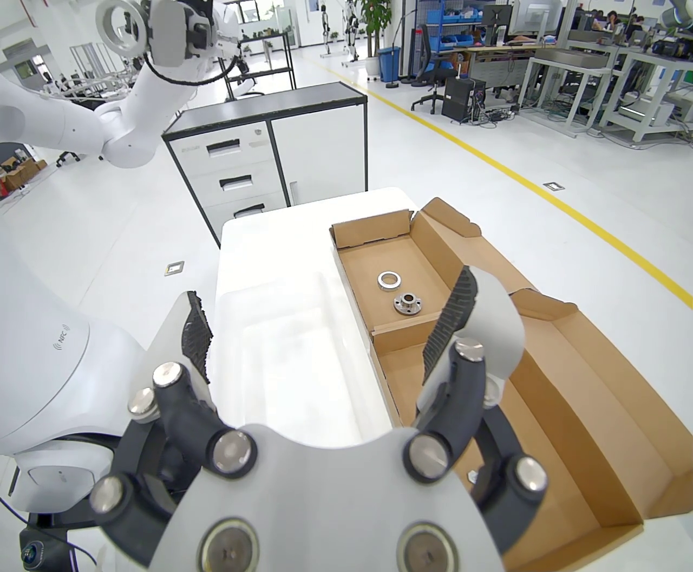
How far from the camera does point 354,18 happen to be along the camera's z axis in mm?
4635

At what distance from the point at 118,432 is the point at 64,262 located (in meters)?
2.439

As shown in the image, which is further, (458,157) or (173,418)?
(458,157)

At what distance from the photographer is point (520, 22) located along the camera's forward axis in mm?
2828

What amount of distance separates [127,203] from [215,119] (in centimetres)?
232.3

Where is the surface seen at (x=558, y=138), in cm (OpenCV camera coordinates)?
(239.4, -144.1, 259.8)

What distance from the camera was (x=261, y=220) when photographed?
82.3 cm

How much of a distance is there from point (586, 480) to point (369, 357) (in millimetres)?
331

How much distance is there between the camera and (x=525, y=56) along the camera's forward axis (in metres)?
3.004

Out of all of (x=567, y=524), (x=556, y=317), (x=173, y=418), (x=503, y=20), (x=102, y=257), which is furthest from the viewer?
(x=503, y=20)

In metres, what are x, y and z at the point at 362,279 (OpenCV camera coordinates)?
(0.061, 0.013, 0.596)

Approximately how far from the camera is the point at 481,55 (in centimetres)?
306.2

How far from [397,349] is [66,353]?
495mm

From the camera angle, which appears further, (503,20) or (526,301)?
(503,20)

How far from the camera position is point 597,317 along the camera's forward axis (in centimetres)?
119.1

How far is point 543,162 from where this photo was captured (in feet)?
7.441

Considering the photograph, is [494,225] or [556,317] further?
[494,225]

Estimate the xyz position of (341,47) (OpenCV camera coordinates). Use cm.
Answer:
(15.2, -470.4, 525.5)

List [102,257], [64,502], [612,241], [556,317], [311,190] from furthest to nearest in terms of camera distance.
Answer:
[102,257], [612,241], [311,190], [556,317], [64,502]

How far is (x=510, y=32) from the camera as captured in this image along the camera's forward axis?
289.7 centimetres

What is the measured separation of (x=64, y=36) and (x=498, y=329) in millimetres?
7693

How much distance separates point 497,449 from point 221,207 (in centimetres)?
121.8

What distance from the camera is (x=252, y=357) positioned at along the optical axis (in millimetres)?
486
